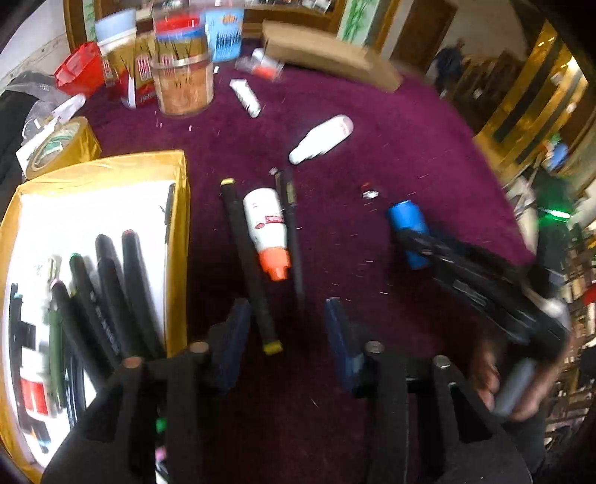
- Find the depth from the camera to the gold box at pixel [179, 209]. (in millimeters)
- Approximately 148mm.
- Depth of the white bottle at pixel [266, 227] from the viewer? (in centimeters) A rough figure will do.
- Approximately 17cm.
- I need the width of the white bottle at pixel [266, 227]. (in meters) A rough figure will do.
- I'd say 0.03m.
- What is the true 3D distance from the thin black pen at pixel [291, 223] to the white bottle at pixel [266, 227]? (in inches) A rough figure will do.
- I'd say 1in.
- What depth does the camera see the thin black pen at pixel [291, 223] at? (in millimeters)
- Maybe 190mm.
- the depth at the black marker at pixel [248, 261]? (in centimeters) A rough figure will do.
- Roughly 17cm.
